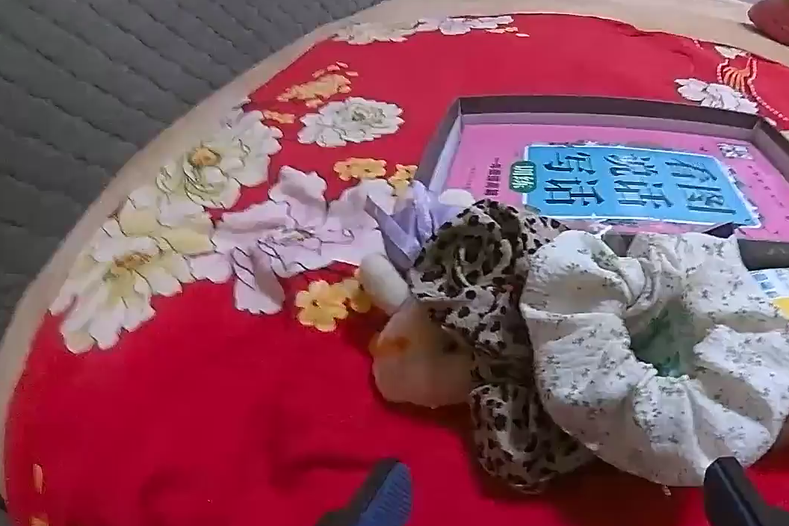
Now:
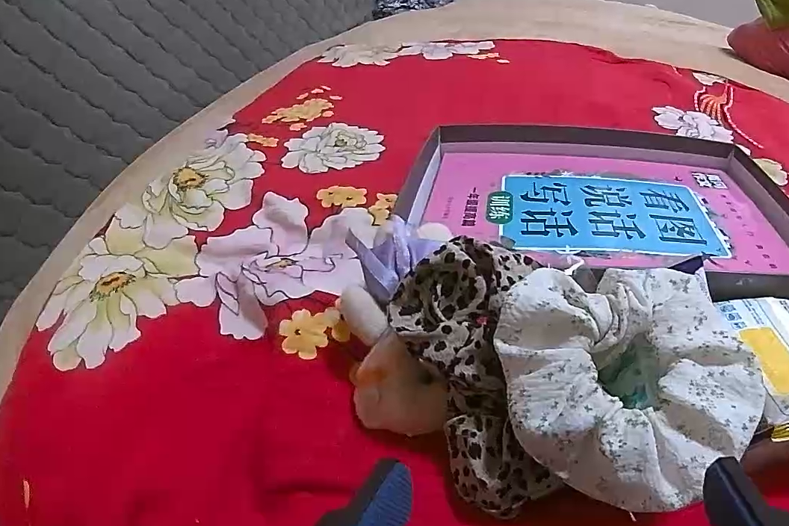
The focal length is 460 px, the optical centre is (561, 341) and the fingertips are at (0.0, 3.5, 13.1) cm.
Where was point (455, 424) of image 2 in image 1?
[479, 394]
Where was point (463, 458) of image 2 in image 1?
[488, 430]
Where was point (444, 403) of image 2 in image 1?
[468, 373]
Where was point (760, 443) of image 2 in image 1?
out of view
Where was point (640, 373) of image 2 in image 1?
[673, 340]
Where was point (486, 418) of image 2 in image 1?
[512, 387]
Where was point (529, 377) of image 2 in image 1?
[558, 343]
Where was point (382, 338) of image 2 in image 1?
[403, 306]
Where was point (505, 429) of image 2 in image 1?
[532, 400]
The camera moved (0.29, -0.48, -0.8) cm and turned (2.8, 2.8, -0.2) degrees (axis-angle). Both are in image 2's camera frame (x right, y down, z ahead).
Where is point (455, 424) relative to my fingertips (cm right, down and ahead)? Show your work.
Same point in image 1: (479, 394)
Lens distortion: small
Without the rotation = (479, 394) rotated by (-2.8, -2.8, 0.2) degrees = (455, 417)
Shift in y = 417 - 424 = -7 px, too small to triangulate
Depth by eye ≈ 18.5 cm
Right of the camera ≈ -4.4 cm
Down from the camera ≈ 3.4 cm
From the fingertips = (right, down, depth) - fingertips = (-4.4, 3.4, 18.5) - (0.0, 3.5, 13.1) = (-4.4, -0.1, 5.4) cm
Between the fingers? no
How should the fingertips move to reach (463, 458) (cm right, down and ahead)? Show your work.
Same point in image 1: (488, 430)
Lens distortion: small
Without the rotation = (488, 430) rotated by (-2.8, -2.8, 0.2) degrees = (463, 454)
Shift in y = 454 - 458 = -4 px, too small to triangulate
Depth by eye ≈ 17.9 cm
Right of the camera ≈ -3.9 cm
Down from the camera ≈ 4.7 cm
From the fingertips = (right, down, depth) - fingertips = (-3.9, 4.7, 17.9) - (0.0, 3.5, 13.1) = (-3.9, 1.2, 4.8) cm
Between the fingers? no
